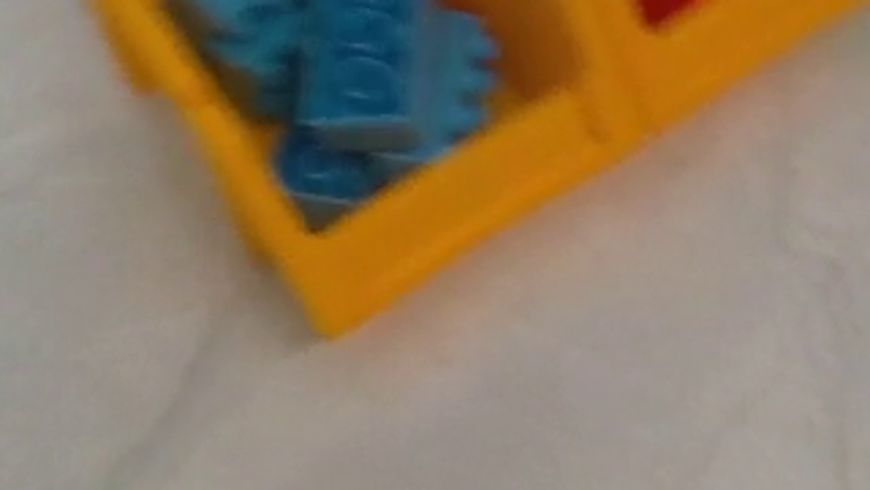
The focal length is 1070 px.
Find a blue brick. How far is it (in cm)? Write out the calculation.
Location: (368, 69)
Edges: (316, 35), (430, 44)
Span in pixels = sqrt((430 - 316)^2 + (44 - 35)^2) = 114 px
True span ≈ 3.5 cm
Distance from the camera = focal length * true span / span in pixels = 1070 * 3.5 / 114 = 32.9 cm
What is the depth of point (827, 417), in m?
0.32
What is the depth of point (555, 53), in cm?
33.5
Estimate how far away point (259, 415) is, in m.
0.33
